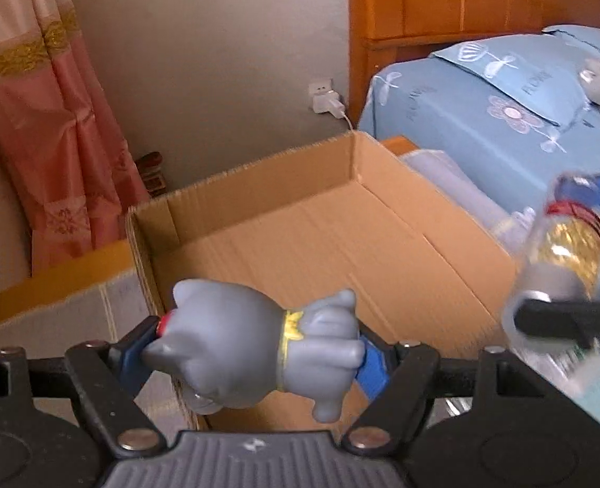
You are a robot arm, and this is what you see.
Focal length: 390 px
[INFO] line length the surface at (x=288, y=113) to the surface at (x=345, y=60): 24.6 centimeters.
[INFO] further back: the surface at (x=384, y=399) or the surface at (x=288, y=113): The surface at (x=288, y=113).
[INFO] estimated depth of the surface at (x=288, y=212): 39.7 centimeters.
[INFO] the surface at (x=387, y=410)/the surface at (x=345, y=60) farther from lens: The surface at (x=345, y=60).
[INFO] camera depth of the surface at (x=356, y=131): 39.2 centimeters.
